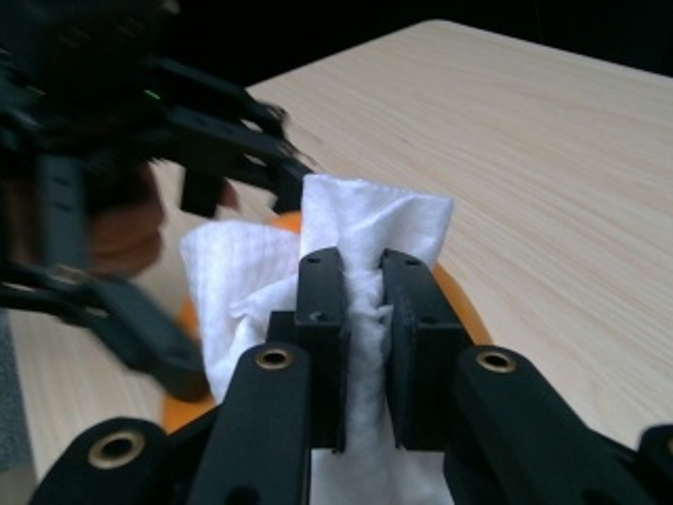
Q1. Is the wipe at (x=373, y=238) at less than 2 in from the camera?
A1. no

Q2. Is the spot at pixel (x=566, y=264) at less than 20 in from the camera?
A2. yes

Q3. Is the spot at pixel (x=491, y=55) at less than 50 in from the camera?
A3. yes

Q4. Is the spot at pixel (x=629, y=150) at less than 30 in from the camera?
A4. yes

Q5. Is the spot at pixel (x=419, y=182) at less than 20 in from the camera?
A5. yes

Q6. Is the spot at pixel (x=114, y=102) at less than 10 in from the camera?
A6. yes

